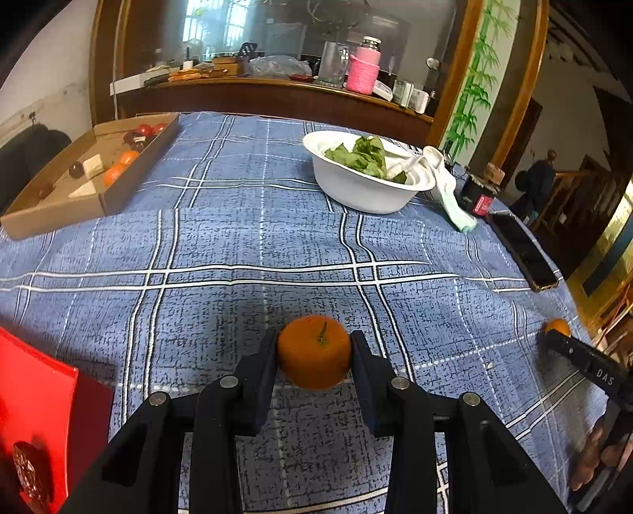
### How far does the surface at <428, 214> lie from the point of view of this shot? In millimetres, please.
272 mm

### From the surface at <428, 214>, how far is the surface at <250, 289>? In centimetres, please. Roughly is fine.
23 cm

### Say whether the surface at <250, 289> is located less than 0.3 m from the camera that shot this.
yes

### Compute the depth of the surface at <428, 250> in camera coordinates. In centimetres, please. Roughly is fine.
22 cm

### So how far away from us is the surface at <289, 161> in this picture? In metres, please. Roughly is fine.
0.30 m

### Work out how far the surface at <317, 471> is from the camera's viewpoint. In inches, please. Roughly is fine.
4 in

